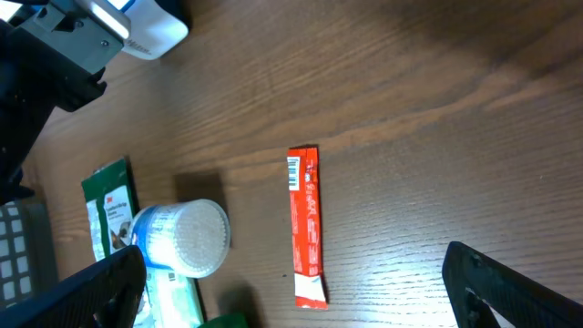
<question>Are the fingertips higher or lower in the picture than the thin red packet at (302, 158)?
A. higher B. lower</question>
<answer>B</answer>
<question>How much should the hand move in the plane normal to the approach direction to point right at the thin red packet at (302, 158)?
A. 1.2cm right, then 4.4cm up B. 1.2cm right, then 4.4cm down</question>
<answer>B</answer>
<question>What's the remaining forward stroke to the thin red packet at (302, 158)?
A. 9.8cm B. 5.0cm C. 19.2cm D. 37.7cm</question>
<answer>C</answer>
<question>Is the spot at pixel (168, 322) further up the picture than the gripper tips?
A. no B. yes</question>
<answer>A</answer>
